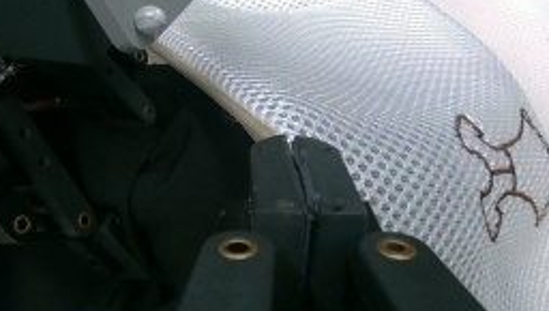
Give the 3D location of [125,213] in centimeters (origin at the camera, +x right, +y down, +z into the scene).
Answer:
(-5.1, 2.0, 15.7)

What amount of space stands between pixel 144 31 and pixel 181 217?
0.333 feet

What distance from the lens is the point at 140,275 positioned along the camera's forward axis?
166 millimetres

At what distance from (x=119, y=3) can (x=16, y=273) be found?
6.83 inches

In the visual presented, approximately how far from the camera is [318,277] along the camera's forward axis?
10.2cm

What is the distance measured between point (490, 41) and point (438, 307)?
30.2cm

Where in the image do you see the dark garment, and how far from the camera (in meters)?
(161, 168), 0.163 meters

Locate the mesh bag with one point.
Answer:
(395,58)

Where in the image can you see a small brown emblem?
(505, 172)

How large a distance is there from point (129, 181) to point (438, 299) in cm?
11.2

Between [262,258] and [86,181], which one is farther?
[86,181]

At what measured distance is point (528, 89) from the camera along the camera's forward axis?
31.0cm

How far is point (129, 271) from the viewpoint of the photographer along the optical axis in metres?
0.164

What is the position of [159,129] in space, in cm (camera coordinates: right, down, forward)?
(-4.2, -0.9, 16.8)

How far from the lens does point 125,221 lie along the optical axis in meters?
0.158

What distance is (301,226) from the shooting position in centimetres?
10.1

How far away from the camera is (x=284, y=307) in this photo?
0.103 metres

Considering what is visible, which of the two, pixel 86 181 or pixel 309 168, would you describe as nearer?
pixel 309 168

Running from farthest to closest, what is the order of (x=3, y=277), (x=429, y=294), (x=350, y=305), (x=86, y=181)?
(x=3, y=277)
(x=86, y=181)
(x=350, y=305)
(x=429, y=294)

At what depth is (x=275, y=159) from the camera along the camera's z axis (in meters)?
0.124
